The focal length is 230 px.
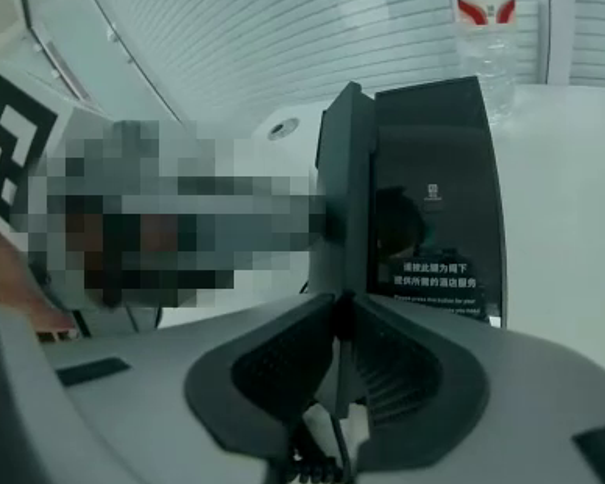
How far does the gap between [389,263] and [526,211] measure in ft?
0.47

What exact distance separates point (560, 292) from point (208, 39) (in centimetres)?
73.9

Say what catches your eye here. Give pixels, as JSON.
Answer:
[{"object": "coiled cord", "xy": [314, 470]}]

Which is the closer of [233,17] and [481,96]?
[481,96]

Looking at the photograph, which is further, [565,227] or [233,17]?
[233,17]

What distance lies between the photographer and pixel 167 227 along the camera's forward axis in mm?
104

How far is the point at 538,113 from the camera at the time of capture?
161 mm

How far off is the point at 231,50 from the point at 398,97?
1.689 feet

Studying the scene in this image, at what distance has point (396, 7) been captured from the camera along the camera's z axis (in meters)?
0.21

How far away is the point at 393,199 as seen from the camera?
125mm

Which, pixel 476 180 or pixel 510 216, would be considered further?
pixel 510 216

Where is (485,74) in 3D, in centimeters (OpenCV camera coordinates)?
(17.2, -15.4, 14.3)

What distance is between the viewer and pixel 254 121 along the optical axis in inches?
24.34

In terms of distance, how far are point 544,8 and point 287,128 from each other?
0.45 meters

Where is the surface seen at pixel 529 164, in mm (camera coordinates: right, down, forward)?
(216, -63, 153)

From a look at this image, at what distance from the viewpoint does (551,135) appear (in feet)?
0.48

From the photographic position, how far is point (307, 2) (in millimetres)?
268

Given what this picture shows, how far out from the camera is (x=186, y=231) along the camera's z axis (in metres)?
0.11
